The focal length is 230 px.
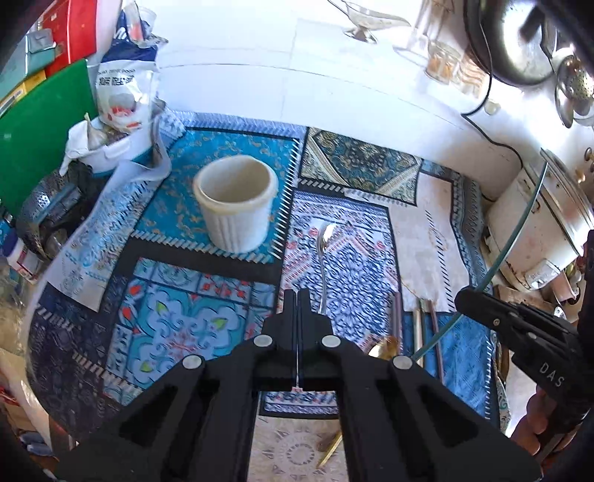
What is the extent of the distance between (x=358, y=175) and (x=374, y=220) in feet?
0.347

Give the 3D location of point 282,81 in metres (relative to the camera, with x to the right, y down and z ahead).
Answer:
(-0.026, -0.265, 0.316)

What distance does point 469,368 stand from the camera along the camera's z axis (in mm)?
233

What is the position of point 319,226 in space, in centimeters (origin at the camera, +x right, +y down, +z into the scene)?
(3.2, -1.9, 33.5)

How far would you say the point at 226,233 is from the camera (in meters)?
0.248

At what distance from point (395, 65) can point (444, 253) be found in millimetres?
338

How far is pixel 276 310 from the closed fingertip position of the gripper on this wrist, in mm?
137

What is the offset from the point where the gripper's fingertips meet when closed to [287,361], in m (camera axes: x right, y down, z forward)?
(-0.003, 0.008, -0.059)

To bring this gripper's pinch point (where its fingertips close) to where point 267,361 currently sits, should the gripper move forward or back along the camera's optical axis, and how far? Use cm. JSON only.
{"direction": "back", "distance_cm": 5.9}

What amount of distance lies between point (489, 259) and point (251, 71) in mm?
608

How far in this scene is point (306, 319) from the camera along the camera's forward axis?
0.091 meters

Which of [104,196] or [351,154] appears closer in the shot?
[104,196]

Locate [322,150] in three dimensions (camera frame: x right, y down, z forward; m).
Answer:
(0.047, -0.166, 0.401)

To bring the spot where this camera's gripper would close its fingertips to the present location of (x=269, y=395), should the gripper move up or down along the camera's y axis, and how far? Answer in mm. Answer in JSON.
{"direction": "down", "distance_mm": 130}

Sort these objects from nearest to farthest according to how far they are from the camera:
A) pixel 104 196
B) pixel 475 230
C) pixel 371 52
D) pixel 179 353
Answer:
pixel 179 353
pixel 104 196
pixel 371 52
pixel 475 230

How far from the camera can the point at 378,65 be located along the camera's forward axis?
0.887ft

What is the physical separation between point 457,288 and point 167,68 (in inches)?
25.80

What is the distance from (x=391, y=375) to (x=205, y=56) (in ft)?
1.497

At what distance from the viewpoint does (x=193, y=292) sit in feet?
0.811

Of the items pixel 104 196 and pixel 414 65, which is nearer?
pixel 104 196

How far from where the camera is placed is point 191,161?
0.375 meters

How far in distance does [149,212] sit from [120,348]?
0.206m

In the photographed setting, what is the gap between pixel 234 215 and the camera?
0.728ft

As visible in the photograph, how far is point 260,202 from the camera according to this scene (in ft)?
0.734

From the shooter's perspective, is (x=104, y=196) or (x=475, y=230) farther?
(x=475, y=230)

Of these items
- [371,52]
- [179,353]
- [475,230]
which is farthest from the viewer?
[475,230]

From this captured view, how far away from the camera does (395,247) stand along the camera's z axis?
34.0 centimetres
